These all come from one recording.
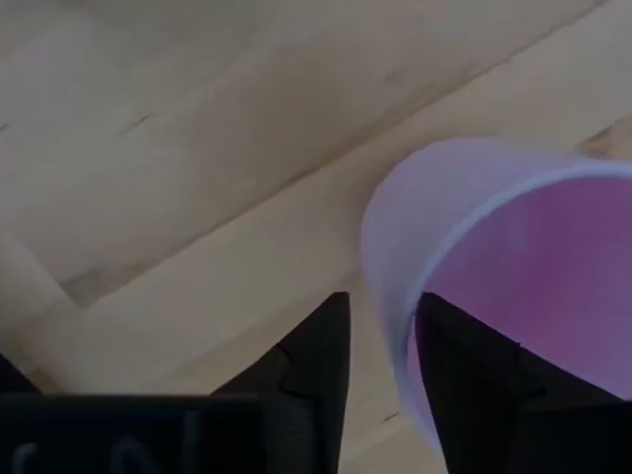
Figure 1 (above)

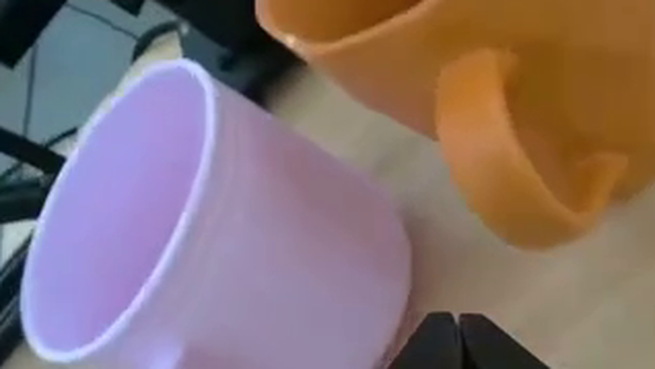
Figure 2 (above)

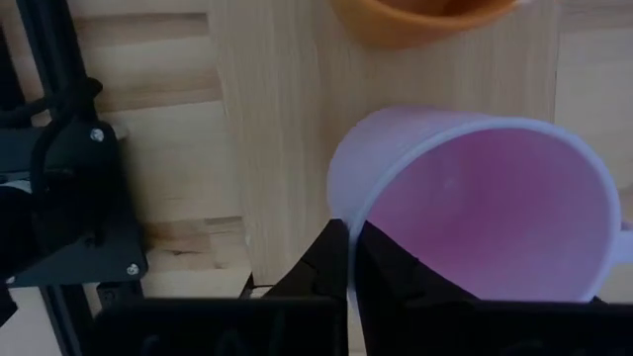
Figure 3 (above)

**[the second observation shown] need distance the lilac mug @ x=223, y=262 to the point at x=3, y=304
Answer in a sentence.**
The segment joining the lilac mug @ x=223, y=262 and the point at x=3, y=304 has a length of 18.1 inches.

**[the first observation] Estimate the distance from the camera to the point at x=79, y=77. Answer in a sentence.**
The point at x=79, y=77 appears at a camera distance of 6.5 inches.

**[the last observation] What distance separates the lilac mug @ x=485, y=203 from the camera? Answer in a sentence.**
The estimated depth of the lilac mug @ x=485, y=203 from the camera is 6.2 inches.

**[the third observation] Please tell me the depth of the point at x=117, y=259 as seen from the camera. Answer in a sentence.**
The point at x=117, y=259 is at a depth of 10.0 inches.

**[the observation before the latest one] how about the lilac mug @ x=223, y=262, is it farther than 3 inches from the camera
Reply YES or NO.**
YES

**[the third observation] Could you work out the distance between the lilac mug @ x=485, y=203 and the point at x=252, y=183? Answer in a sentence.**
A straight line from the lilac mug @ x=485, y=203 to the point at x=252, y=183 would be 5.4 inches long.

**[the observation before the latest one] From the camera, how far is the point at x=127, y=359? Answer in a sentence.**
Relative to the camera, the point at x=127, y=359 sits at a depth of 6.4 inches.

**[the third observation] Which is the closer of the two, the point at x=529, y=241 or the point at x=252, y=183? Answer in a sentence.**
Measured from the camera, the closer of the point at x=529, y=241 and the point at x=252, y=183 is the point at x=529, y=241.

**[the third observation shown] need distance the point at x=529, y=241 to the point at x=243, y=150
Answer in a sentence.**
The distance of the point at x=529, y=241 from the point at x=243, y=150 is about 6.3 inches.

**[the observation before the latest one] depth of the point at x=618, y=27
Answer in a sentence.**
Along the camera's viewing axis, the point at x=618, y=27 is 5.1 inches out.

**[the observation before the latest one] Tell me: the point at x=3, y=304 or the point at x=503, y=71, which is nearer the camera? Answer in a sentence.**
Weighing the point at x=3, y=304 against the point at x=503, y=71 for camera distance, the nearer is the point at x=503, y=71.

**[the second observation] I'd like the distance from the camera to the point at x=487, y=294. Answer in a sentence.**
The depth of the point at x=487, y=294 is 7.9 inches.

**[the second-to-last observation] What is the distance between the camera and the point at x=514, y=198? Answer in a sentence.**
Seen from the camera, the point at x=514, y=198 lies at a depth of 4.8 inches.

